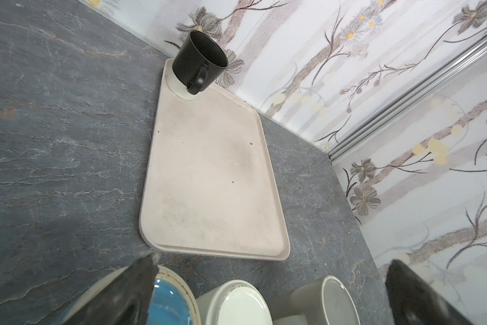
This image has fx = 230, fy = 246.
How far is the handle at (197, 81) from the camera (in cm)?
39.1
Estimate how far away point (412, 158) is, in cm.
79.6
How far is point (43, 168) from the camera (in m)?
0.24
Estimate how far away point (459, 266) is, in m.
0.63
